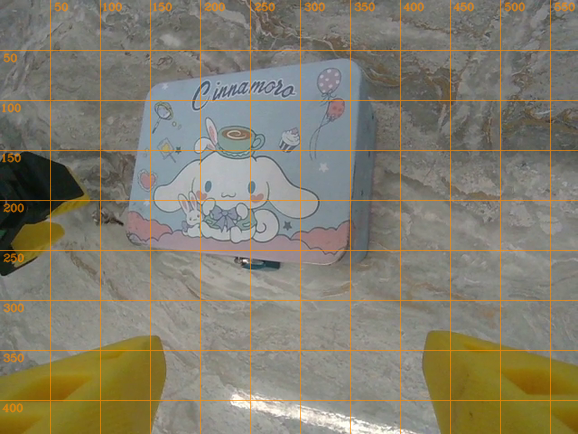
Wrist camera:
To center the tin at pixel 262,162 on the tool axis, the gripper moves 0.7 inches to the left and 0.2 inches up.
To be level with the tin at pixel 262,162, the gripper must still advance 6.1 inches.
